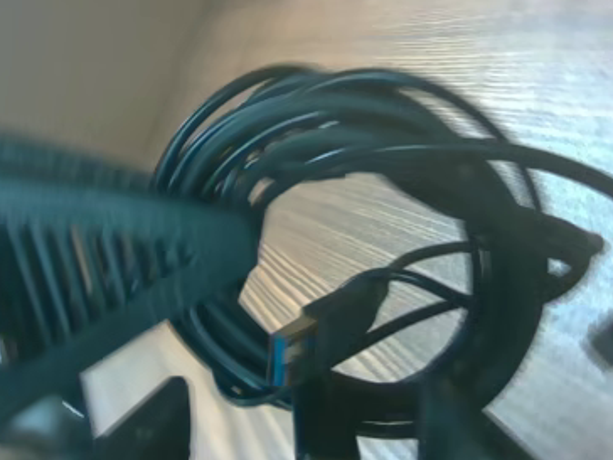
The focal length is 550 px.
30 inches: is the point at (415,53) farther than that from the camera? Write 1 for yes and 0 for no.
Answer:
0
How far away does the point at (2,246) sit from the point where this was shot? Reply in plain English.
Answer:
The camera is separated from the point at (2,246) by 4.7 inches.
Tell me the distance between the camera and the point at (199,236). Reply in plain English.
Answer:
The scene depth at the point at (199,236) is 5.0 inches.
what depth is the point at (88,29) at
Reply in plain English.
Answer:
From the viewpoint of this photo, the point at (88,29) is 29.3 inches away.
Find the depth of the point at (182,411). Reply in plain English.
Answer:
Measured from the camera, the point at (182,411) is 3.5 inches away.
